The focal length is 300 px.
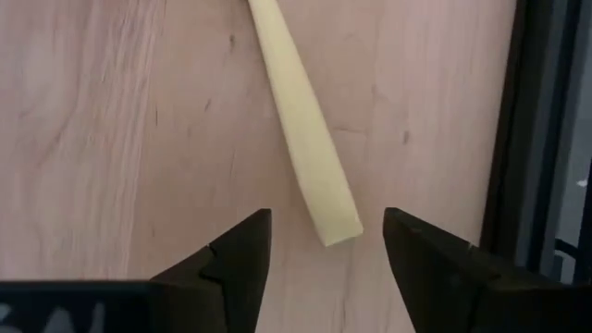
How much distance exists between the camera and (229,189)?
0.424ft

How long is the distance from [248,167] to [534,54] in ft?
0.45

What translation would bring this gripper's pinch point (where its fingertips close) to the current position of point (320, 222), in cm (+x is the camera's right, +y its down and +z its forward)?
(-0.1, 0.4, 1.7)

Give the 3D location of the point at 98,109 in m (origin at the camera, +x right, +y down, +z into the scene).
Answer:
(-0.081, -0.024, 0.121)

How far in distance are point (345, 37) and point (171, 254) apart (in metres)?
0.12

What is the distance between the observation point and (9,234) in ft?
0.39

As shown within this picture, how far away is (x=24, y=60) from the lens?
4.62 inches

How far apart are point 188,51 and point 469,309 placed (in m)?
0.13

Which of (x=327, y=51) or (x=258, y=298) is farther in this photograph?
(x=327, y=51)

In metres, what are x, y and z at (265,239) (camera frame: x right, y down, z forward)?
(-0.010, 0.022, 0.093)

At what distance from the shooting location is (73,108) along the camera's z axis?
120 mm

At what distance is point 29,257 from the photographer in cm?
11.9

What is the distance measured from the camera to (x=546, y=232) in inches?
5.26

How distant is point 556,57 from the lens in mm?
132

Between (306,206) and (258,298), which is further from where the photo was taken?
(306,206)

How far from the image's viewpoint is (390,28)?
0.14m

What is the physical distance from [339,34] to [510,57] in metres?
0.09

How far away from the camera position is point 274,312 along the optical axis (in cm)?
13.3

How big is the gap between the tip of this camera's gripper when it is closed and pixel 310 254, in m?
0.03

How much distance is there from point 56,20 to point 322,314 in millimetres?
166

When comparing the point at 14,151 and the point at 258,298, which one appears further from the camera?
the point at 14,151

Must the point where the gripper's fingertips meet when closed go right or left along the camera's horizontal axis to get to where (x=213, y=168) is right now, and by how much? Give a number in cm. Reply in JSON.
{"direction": "left", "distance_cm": 4.7}

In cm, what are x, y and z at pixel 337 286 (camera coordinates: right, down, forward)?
(1.8, 5.4, 13.6)

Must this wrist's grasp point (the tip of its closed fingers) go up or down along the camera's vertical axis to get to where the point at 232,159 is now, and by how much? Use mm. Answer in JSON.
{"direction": "up", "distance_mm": 22}

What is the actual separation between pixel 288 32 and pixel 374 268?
112 millimetres
